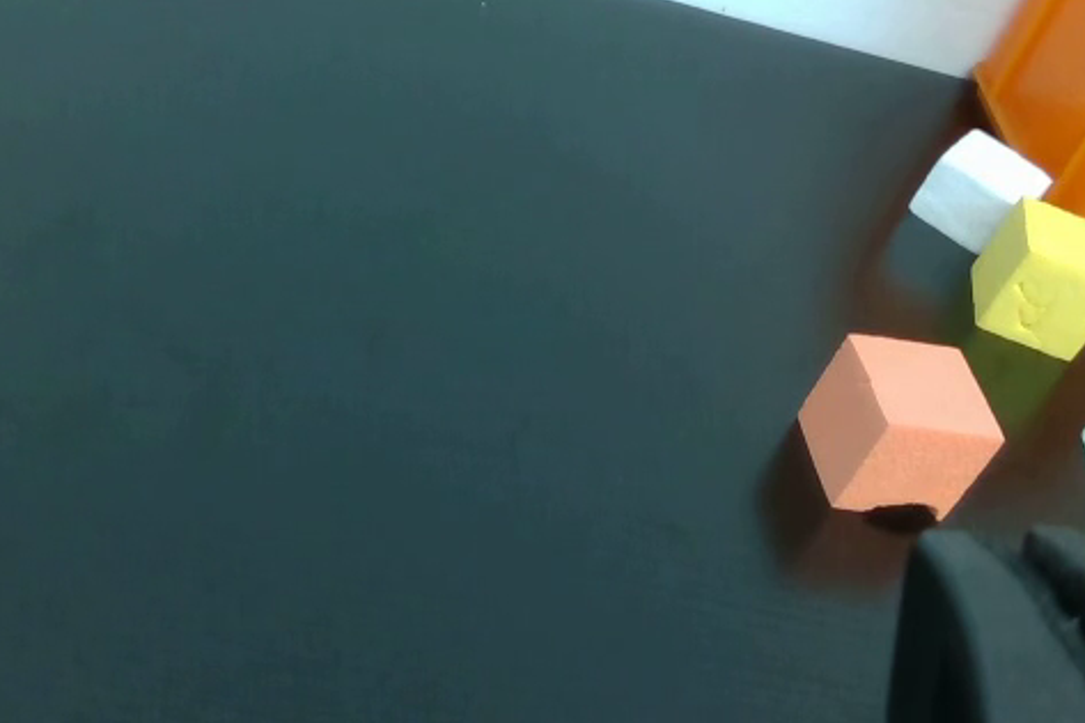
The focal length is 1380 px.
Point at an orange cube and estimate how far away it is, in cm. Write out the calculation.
Position in the image: (895, 425)
Edge pixels: (800, 414), (1002, 445)
Size in the image = √((1002 − 800)² + (445 − 414)²) = 204 px
Actual size ≈ 6.0 cm
Distance = focal length × actual size / size in the image = 1380 × 6.0 / 204 = 40.6 cm
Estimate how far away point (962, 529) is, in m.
0.421
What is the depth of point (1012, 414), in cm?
47.1
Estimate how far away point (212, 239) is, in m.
0.419
